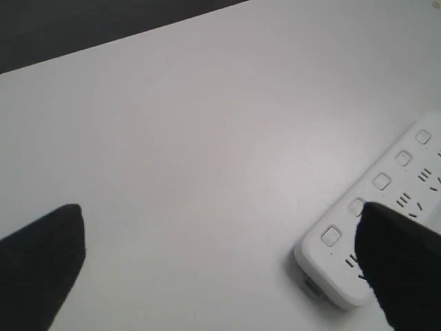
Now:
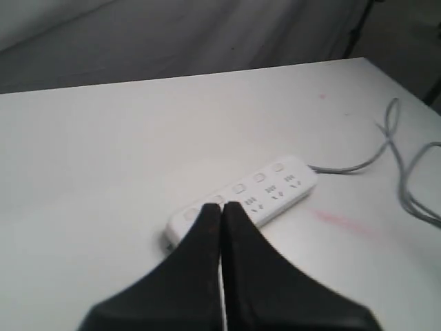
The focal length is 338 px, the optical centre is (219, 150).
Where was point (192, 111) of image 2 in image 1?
[277, 54]
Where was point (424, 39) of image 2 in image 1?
out of view
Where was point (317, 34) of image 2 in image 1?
out of view
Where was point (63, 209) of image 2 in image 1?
[154, 238]
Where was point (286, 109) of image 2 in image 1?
[398, 32]
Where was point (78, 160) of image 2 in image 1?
[153, 156]
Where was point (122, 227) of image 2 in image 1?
[234, 254]
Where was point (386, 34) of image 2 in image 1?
out of view
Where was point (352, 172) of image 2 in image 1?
out of view
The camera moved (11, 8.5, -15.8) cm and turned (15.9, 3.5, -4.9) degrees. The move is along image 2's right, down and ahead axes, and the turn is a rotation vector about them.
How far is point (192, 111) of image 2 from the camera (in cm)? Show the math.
Match in image 1: (277, 54)
Lens distortion: small
Corrected for the turn = (277, 54) rotated by (-15.9, -3.5, 4.9) degrees = (258, 155)
Parallax in x = 258 - 192 = 66 px
Pixels from centre = 258 - 219 = 39 px
Depth = (focal length * move right - pixels from centre * move ahead) / parallax = (338 * 11 - 39 * (-15.8)) / 66 = (3718 - (-616.2)) / 66 = 4334.2 / 66 = 65.7 cm
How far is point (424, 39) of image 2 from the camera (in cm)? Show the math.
Match in image 1: out of view, so can't triangulate
Depth: about 117.9 cm
